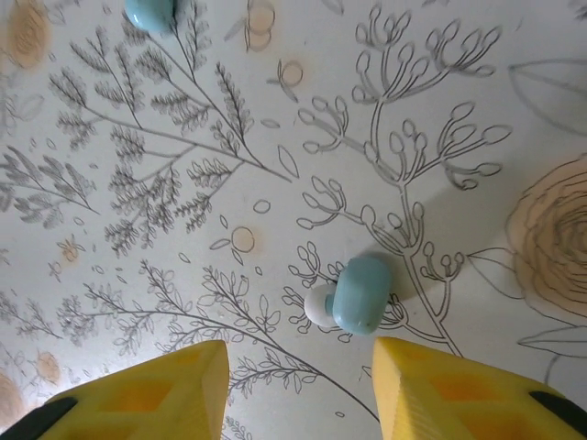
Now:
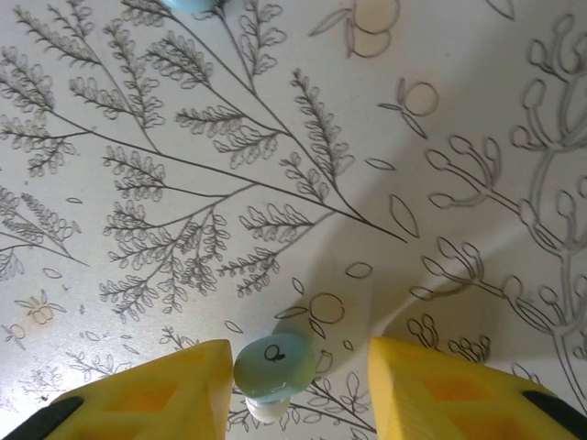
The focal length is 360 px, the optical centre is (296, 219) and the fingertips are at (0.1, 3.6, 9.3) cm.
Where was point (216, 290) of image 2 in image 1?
[174, 228]
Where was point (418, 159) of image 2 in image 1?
[294, 118]
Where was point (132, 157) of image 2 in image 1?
[126, 132]
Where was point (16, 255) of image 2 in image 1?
[59, 208]
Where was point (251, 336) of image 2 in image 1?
[195, 265]
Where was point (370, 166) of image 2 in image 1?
[264, 125]
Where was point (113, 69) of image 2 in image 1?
[118, 75]
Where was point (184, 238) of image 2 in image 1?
[155, 189]
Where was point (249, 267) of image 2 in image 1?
[193, 208]
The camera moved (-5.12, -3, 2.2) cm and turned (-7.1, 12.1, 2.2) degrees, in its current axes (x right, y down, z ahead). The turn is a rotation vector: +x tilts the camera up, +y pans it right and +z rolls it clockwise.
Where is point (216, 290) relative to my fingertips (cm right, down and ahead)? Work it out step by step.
Match in image 1: (174, 228)
Lens distortion: small
Without the rotation = (174, 228) rotated by (7.1, -12.1, -2.2) degrees = (80, 188)
Disparity in x = 80 - 216 = -136 px
Pixels from centre = 80 - 296 = -216 px
Depth = (focal length * move right - pixels from centre * move ahead) / disparity = (360 * (-5.12) - (-216) * 2.2) / (-136) = (-1843.2 - (-475.2)) / (-136) = -1368 / (-136) = 10.1 cm
Right of the camera = (x - centre x) * depth / focal length = (216 - 296) * 10.1 / 360 = -2.2 cm
Down from the camera = (y - centre y) * depth / focal length = (290 - 219) * 10.1 / 360 = 2.0 cm
Offset = (right, down, depth) - fingertips = (-2.2, 2.0, 10.1) - (0.1, 3.6, 9.3) = (-2.3, -1.6, 0.8) cm
Would the fingertips close on that exact spot? maybe
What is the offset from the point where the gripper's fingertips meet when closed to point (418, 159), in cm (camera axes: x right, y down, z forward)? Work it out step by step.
Match in image 1: (294, 118)
Lens distortion: small
Without the rotation = (294, 118) rotated by (7.1, -12.1, -2.2) degrees = (210, 66)
Disparity in x = 210 - 418 = -208 px
Pixels from centre = 210 - 296 = -86 px
Depth = (focal length * move right - pixels from centre * move ahead) / disparity = (360 * (-5.12) - (-86) * 2.2) / (-208) = (-1843.2 - (-189.2)) / (-208) = -1654 / (-208) = 8.0 cm
Right of the camera = (x - centre x) * depth / focal length = (418 - 296) * 8.0 / 360 = 2.7 cm
Down from the camera = (y - centre y) * depth / focal length = (159 - 219) * 8.0 / 360 = -1.3 cm
Offset = (right, down, depth) - fingertips = (2.7, -1.3, 8.0) - (0.1, 3.6, 9.3) = (2.6, -4.9, -1.3) cm
Would the fingertips close on that exact spot? no
